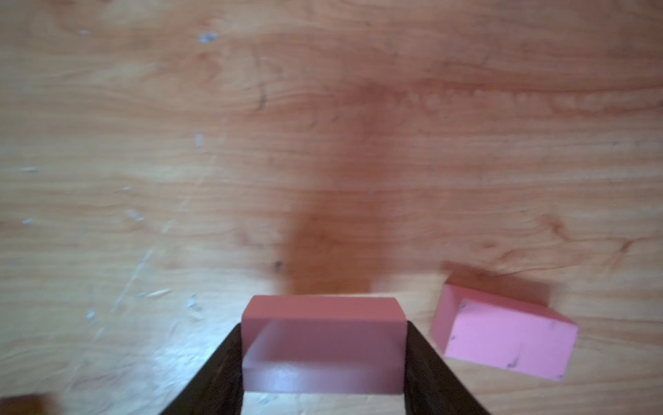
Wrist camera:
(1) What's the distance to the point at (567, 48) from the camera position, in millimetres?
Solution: It's about 116 millimetres away.
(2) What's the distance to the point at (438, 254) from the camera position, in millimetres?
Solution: It's about 121 millimetres away.
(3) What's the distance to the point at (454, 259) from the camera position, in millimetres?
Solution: It's about 121 millimetres away.
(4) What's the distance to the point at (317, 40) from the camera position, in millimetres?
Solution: It's about 111 millimetres away.
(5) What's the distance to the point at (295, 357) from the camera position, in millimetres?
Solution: It's about 79 millimetres away.
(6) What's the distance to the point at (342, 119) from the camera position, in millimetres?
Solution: It's about 114 millimetres away.
